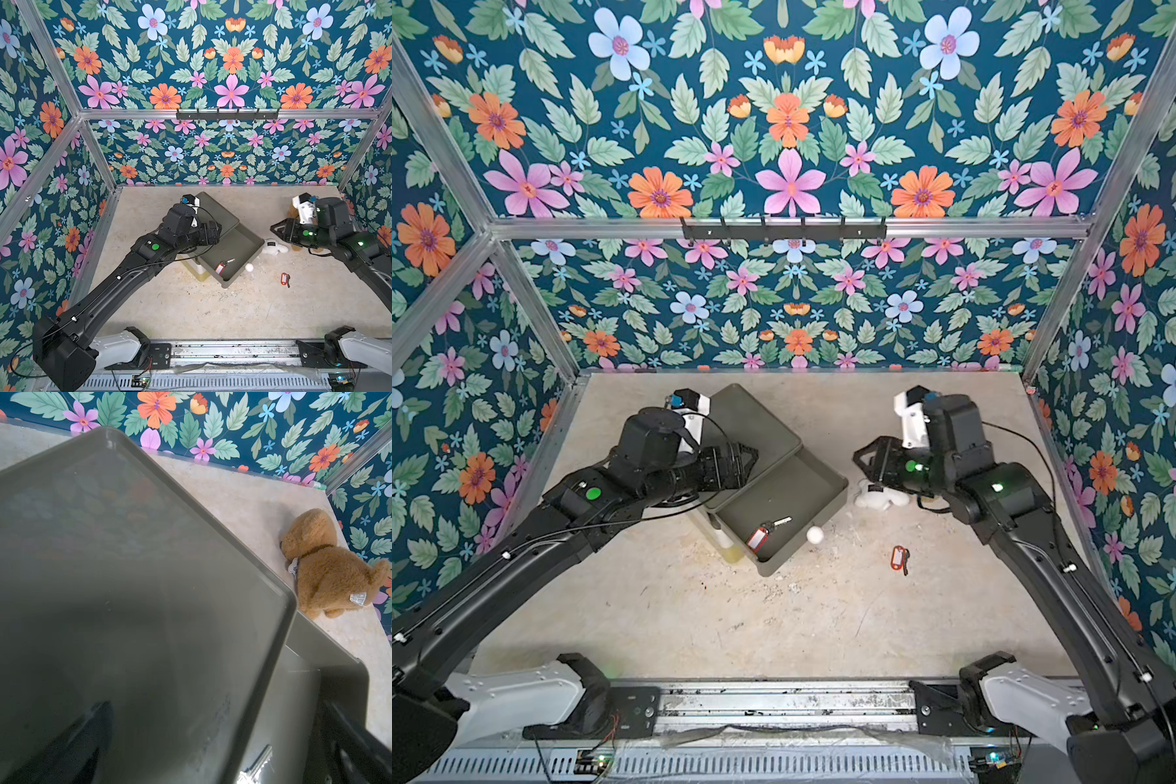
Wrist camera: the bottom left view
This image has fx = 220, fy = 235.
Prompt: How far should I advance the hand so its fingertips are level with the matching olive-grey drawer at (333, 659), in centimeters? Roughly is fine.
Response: Approximately 11 cm.

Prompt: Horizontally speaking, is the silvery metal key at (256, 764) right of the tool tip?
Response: Yep

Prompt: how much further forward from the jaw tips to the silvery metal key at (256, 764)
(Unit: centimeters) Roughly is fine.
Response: Around 4 cm forward.

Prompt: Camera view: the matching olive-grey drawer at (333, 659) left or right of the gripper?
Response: The answer is right.

